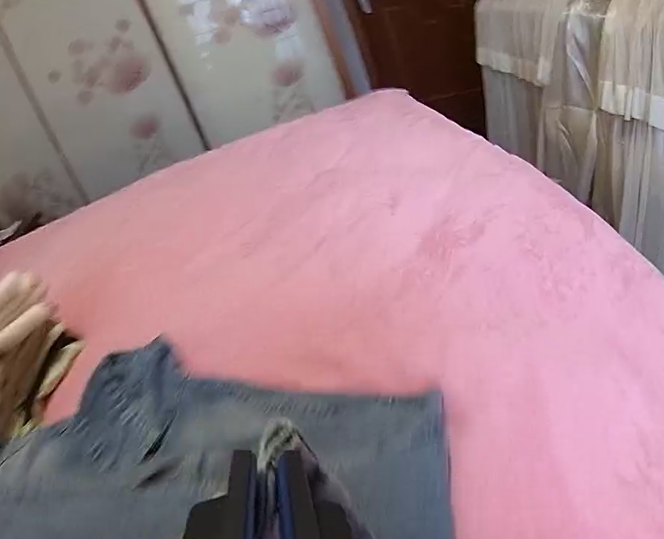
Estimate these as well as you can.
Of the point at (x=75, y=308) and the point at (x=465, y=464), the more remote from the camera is the point at (x=75, y=308).
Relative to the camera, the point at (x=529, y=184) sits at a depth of 0.672 metres.
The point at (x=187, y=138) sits 2.160 metres from the camera.
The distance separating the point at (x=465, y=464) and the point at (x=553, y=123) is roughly 1.320 metres.
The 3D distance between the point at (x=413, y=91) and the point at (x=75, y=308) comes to 2.609 metres.
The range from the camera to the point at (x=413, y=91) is 2.826 metres.
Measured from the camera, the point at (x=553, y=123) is 1.303 metres away.
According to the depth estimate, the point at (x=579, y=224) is 0.549 metres from the camera.
